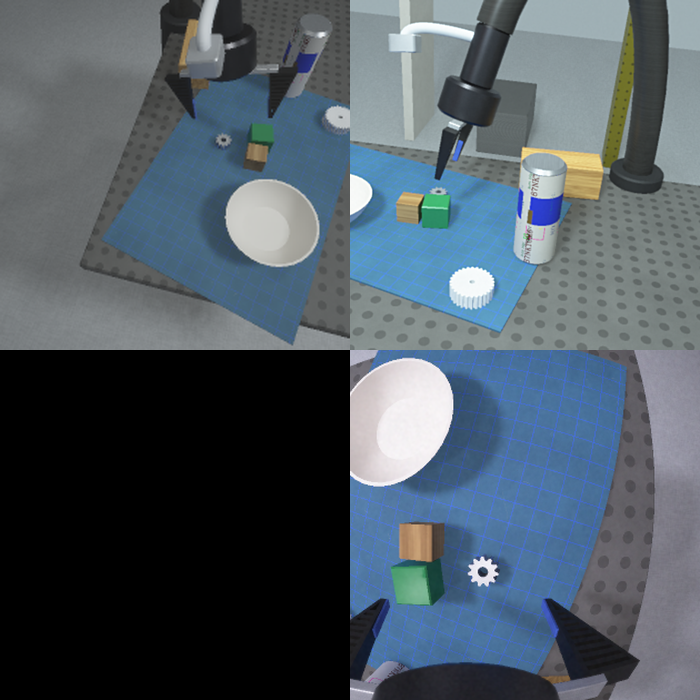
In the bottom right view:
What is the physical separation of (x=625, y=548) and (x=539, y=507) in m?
0.088

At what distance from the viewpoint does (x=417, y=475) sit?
0.199 m

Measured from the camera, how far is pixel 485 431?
19.6cm

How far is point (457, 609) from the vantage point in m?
0.207

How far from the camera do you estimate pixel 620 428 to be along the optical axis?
196 mm

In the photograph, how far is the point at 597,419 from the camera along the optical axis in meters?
0.196

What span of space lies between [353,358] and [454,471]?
141.1 cm

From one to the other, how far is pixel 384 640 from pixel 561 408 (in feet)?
0.998

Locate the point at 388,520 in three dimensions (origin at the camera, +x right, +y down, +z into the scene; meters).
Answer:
(-0.132, -0.005, 0.202)

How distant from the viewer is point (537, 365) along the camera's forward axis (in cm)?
19.2

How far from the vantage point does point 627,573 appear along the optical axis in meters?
0.207

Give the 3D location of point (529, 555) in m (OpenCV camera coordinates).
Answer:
(0.004, 0.026, 0.203)

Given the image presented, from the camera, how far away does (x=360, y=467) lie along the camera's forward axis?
0.568 feet

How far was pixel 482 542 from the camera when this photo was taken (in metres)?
0.203

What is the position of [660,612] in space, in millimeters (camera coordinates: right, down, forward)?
(646, 383, 925)
